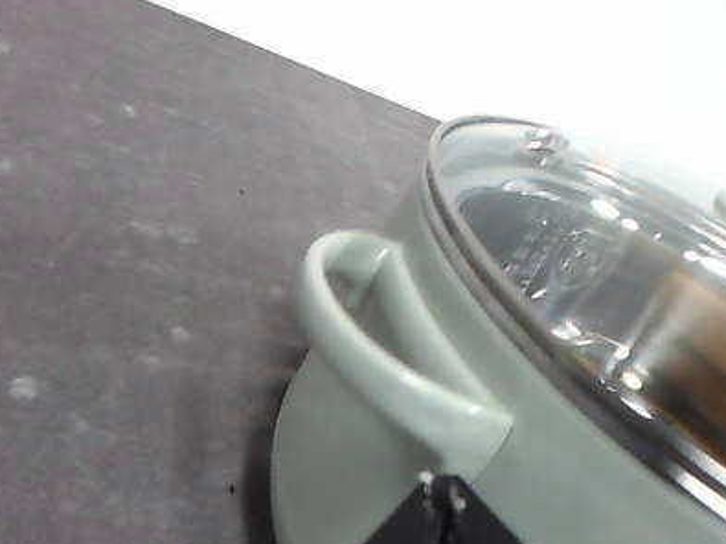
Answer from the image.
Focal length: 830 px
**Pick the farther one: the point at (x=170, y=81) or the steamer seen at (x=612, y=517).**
the point at (x=170, y=81)

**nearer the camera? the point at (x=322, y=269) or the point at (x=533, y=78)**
the point at (x=322, y=269)

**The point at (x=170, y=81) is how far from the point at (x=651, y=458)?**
about 49.4 cm

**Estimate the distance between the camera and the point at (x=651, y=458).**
about 16.8 cm

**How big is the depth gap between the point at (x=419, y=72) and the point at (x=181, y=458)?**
about 48.1 cm

